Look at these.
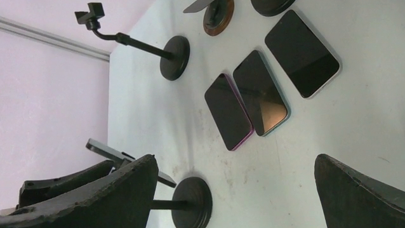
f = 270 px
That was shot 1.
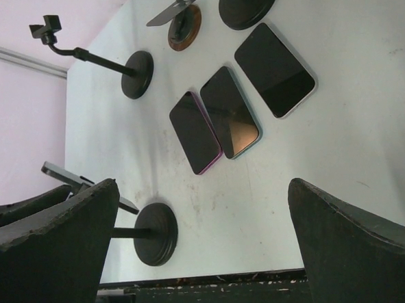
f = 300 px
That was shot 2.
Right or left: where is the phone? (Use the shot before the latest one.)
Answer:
right
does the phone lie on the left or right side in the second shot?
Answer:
right
